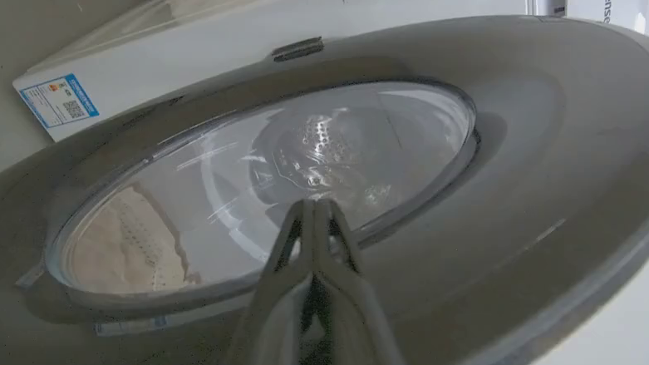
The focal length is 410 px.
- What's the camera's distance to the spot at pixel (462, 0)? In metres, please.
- Maybe 0.508 m.
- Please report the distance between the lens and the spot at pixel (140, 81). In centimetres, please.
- 57.1 cm.
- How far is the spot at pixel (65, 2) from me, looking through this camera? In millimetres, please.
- Somewhere near 730 mm.
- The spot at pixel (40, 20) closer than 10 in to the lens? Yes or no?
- No.
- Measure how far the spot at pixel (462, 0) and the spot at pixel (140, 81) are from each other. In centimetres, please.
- roughly 44.3 cm
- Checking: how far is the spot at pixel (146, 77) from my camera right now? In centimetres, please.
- Maybe 56.6 cm.
